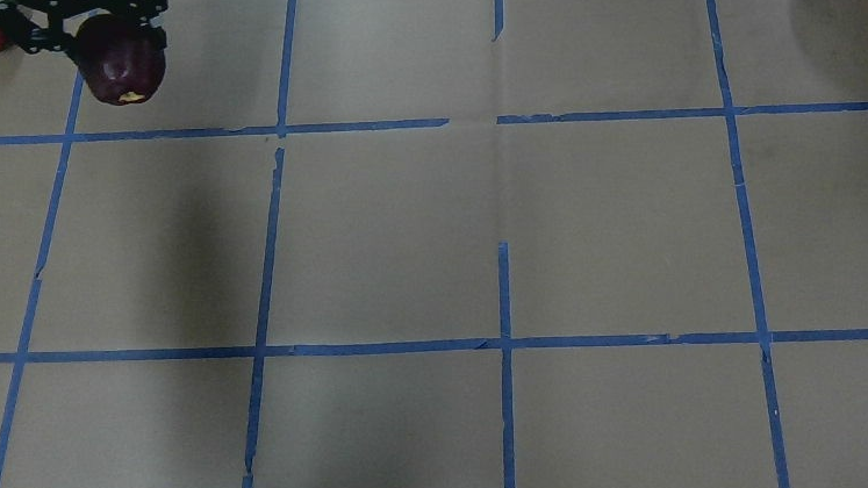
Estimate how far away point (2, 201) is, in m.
0.874
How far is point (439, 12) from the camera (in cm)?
94.6
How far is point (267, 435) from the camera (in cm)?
76.4
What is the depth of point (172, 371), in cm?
79.6
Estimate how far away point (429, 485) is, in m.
0.739
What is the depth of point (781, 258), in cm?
80.5
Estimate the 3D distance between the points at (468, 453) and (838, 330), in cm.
36.8
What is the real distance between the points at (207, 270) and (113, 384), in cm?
13.7
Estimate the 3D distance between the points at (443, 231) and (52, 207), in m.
0.422
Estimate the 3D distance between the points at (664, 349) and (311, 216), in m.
0.380
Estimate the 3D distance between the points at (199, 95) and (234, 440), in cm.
37.5
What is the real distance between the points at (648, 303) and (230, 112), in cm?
49.7
